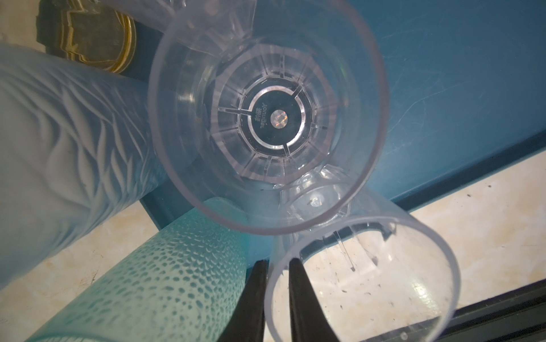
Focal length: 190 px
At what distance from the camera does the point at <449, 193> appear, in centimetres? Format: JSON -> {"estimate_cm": 15.7}
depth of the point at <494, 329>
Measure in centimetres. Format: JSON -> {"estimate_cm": 18.8}
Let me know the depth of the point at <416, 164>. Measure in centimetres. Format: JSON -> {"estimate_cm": 15.9}
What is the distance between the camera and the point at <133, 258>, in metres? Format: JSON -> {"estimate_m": 0.090}
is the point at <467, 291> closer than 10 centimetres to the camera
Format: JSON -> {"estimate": false}
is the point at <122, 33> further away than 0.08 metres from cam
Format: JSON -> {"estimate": true}
